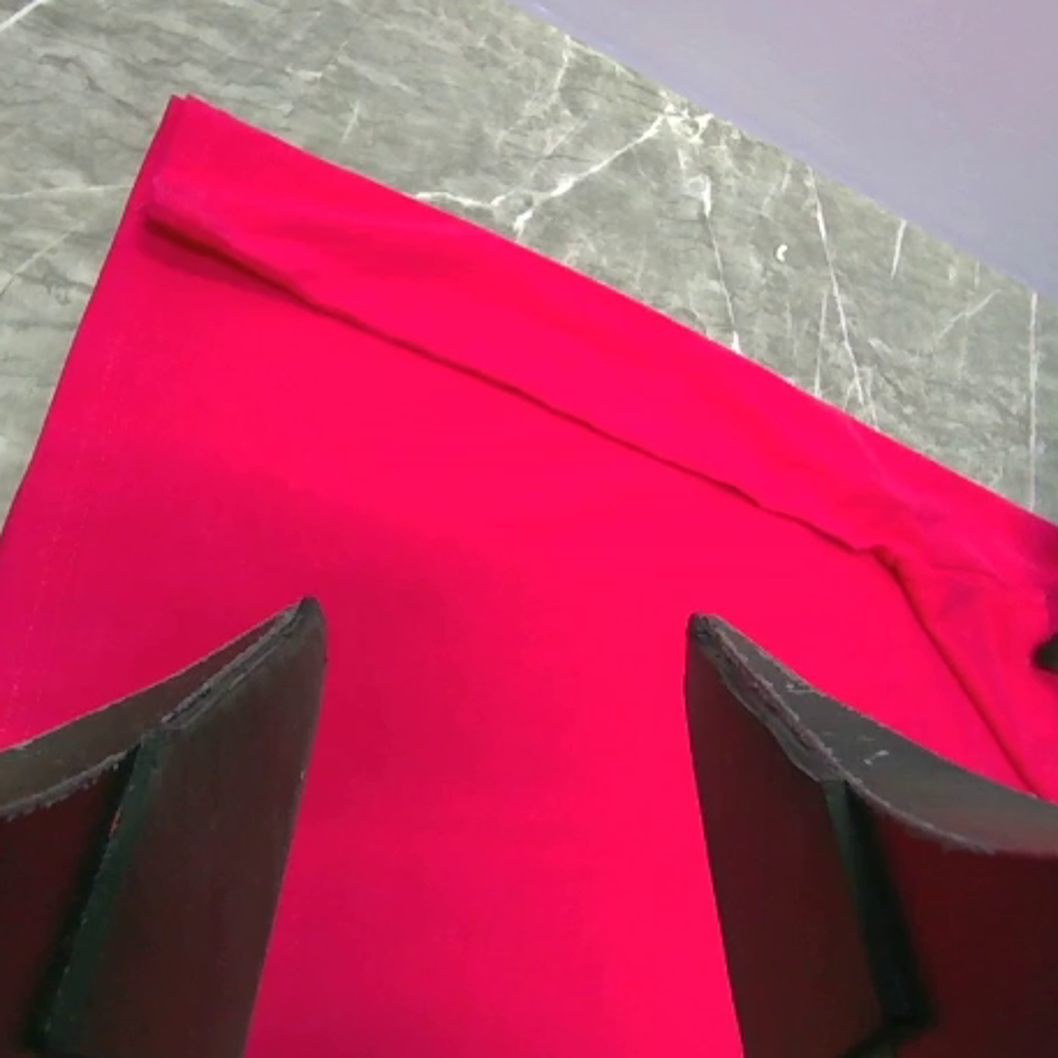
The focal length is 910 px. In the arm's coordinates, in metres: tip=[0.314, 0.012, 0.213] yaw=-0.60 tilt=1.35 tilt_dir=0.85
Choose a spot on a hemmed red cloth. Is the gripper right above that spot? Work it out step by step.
Hemmed red cloth: pixel (334, 394)
Where the gripper would land: (242, 786)
Offset right in the image ≈ 0.013 m
Offset up in the image ≈ 0.158 m
Image right, in the arm's axes = (cos(yaw), sin(yaw)) = (cos(-0.60), sin(-0.60)) = (0.825, -0.565)
Image up, in the arm's axes = (-sin(yaw), cos(yaw)) = (0.565, 0.825)
Move = offset right × image right + offset up × image up = 0.013 × (0.825, -0.565) + 0.158 × (0.565, 0.825) = (0.100, 0.123) m
Target = tip + move = (0.314, 0.012) + (0.100, 0.123) = (0.414, 0.135) m
Distance to move = √(0.100² + 0.123²) = 0.159 m
Lined up (within 0.02 m)? 0.159 ≥ 0.02, so no
